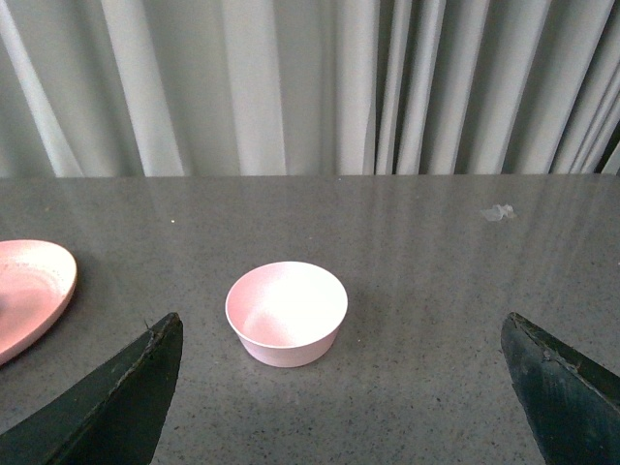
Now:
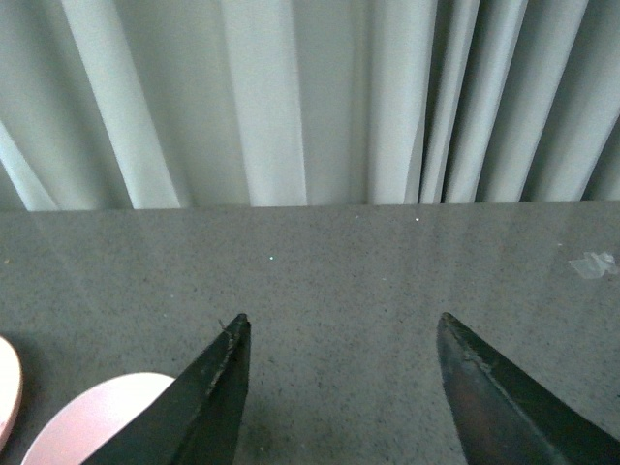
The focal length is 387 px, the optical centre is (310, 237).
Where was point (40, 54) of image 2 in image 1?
[81, 49]
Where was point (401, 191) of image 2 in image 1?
[360, 163]
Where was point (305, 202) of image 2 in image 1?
[285, 171]
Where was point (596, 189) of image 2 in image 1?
[512, 164]
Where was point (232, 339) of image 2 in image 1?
on the gripper
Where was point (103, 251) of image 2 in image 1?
[123, 203]
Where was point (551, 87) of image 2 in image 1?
[466, 81]
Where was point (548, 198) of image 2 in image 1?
[476, 171]
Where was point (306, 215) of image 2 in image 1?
[285, 181]
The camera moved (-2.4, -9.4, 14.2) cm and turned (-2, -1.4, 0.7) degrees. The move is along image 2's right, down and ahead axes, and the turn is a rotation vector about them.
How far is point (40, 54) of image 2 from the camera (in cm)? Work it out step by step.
Match in image 1: (81, 49)
Lens distortion: small
With the camera's turn undone = (81, 49) rotated by (2, 1.4, -0.7) degrees = (87, 38)
Parallax in x = 87 - 40 = 47 px
Pixels from centre = 87 - 310 = -223 px
Depth = (focal length * move right - pixels from centre * move ahead) / parallax = (387 * (-2.4) - (-223) * 14.2) / 47 = (-928.8 - (-3166.6)) / 47 = 2237.8 / 47 = 47.6 cm
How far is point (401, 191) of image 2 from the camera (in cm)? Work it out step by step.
Match in image 1: (360, 163)
Lens distortion: small
With the camera's turn undone = (360, 163) rotated by (2, 1.4, -0.7) degrees = (369, 148)
Parallax in y = 148 - 191 = -43 px
Pixels from centre = 148 - 237 = -89 px
Depth = (focal length * move down - pixels from centre * move ahead) / parallax = (387 * (-9.4) - (-89) * 14.2) / (-43) = (-3637.8 - (-1263.8)) / (-43) = -2374 / (-43) = 55.2 cm
